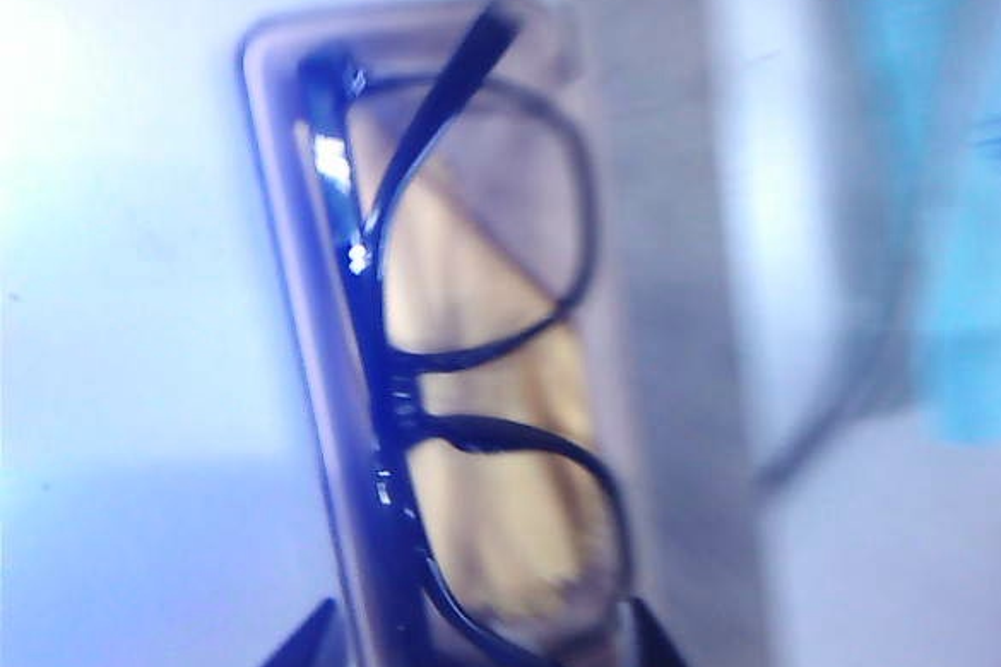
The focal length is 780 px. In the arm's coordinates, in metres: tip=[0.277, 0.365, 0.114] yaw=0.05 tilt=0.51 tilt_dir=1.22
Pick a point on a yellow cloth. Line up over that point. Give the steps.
Yellow cloth: at (502, 462)
Spot straight below the gripper: (446, 434)
Gap right in the picture ≈ 0.013 m
Gap up in the picture ≈ -0.007 m
Picture right, in the arm's axes = (cos(yaw), sin(yaw)) = (cos(0.05), sin(0.05)) = (0.999, 0.050)
Picture up, in the arm's axes = (-sin(yaw), cos(yaw)) = (-0.050, 0.999)
Move = gap right * picture right + gap up * picture up = 0.013 * (0.999, 0.050) + (-0.007) * (-0.050, 0.999) = (0.013, -0.006) m
Target = tip + move = (0.277, 0.365) + (0.013, -0.006) = (0.290, 0.359) m
Length of the move = sqrt(0.013^2 + (-0.006)^2) = 0.014 m
Lined up before moving (within 0.02 m)? 0.014 < 0.02, so yes
